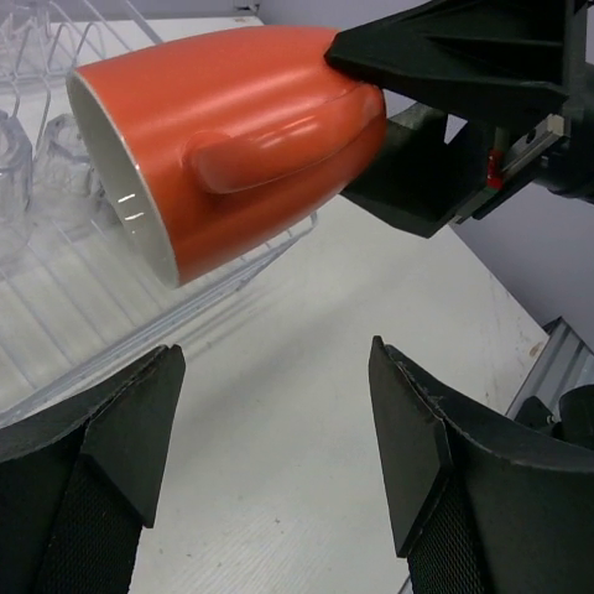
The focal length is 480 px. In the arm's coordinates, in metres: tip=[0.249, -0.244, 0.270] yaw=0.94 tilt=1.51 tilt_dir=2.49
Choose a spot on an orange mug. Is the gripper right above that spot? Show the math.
Orange mug: at (222, 135)
Where the gripper would land: (118, 544)
Gap right in the picture ≈ -0.034 m (measured parallel to the ground, though from here the point appears right of the landing spot)
Gap up in the picture ≈ 0.055 m
Picture right, in the arm's axes = (cos(yaw), sin(yaw)) = (cos(0.94), sin(0.94)) = (0.590, 0.808)
Picture up, in the arm's axes = (-sin(yaw), cos(yaw)) = (-0.808, 0.590)
Move = gap right · picture right + gap up · picture up = -0.034 · (0.590, 0.808) + 0.055 · (-0.808, 0.590) = (-0.065, 0.005) m
Goal = tip + move = (0.249, -0.244) + (-0.065, 0.005) = (0.184, -0.239) m
Distance to move = √((-0.065)² + 0.005²) = 0.065 m
Lined up (within 0.02 m)? 0.065 ≥ 0.02, so no
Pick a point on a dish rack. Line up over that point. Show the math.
Dish rack: at (5, 337)
Where the gripper would land: (118, 544)
Gap right in the picture ≈ -0.113 m
Gap up in the picture ≈ 0.131 m
Picture right, in the arm's axes = (cos(yaw), sin(yaw)) = (cos(0.94), sin(0.94)) = (0.590, 0.808)
Picture up, in the arm's axes = (-sin(yaw), cos(yaw)) = (-0.808, 0.590)
Move = gap right · picture right + gap up · picture up = -0.113 · (0.590, 0.808) + 0.131 · (-0.808, 0.590) = (-0.173, -0.014) m
Goal = tip + move = (0.249, -0.244) + (-0.173, -0.014) = (0.076, -0.258) m
Distance to move = √((-0.173)² + (-0.014)²) = 0.174 m
Lined up to begin with (within 0.02 m)? 0.174 ≥ 0.02, so no
